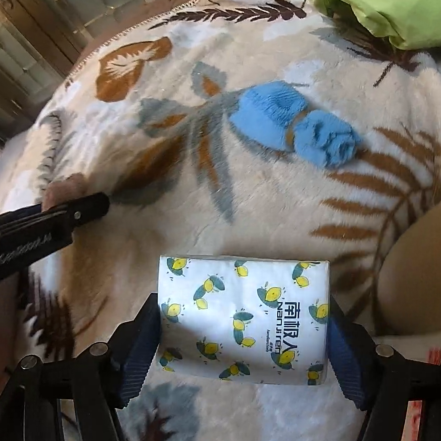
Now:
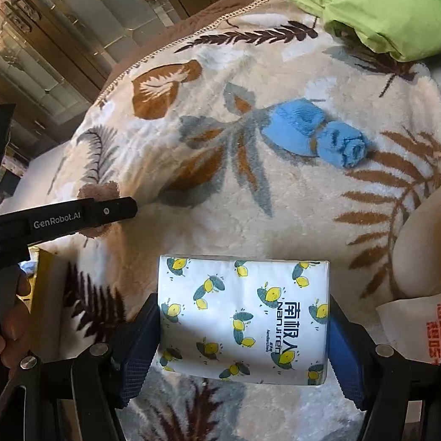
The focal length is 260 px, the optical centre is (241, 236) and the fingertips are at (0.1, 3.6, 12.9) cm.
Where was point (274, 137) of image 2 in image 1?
[243, 126]
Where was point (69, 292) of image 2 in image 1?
[22, 294]
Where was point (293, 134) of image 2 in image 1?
[265, 123]
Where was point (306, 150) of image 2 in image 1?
[280, 144]
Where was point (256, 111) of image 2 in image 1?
[226, 94]
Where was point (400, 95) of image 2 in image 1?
[399, 87]
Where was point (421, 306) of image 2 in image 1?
[410, 347]
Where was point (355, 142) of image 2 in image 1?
[342, 139]
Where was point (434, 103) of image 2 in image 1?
[439, 100]
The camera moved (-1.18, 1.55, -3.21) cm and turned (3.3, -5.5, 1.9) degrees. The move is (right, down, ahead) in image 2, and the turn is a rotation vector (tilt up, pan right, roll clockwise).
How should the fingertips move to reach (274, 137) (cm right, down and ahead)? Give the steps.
In image 1: (243, 126)
Lens distortion: too large to triangulate
Depth ≈ 19.0 cm
Right of the camera ≈ 2.6 cm
Down from the camera ≈ -7.6 cm
Offset = (right, down, depth) − fingertips = (2.6, -7.6, 19.0) − (0.1, 3.6, 12.9) = (2.5, -11.2, 6.1) cm
Would closing now pinch that exact spot? no
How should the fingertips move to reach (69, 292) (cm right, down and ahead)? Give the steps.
In image 1: (22, 294)
Lens distortion: too large to triangulate
Depth ≈ 24.0 cm
Right of the camera ≈ -19.3 cm
Down from the camera ≈ 6.3 cm
Offset = (right, down, depth) − fingertips = (-19.3, 6.3, 24.0) − (0.1, 3.6, 12.9) = (-19.4, 2.7, 11.1) cm
Would closing now pinch that exact spot? no
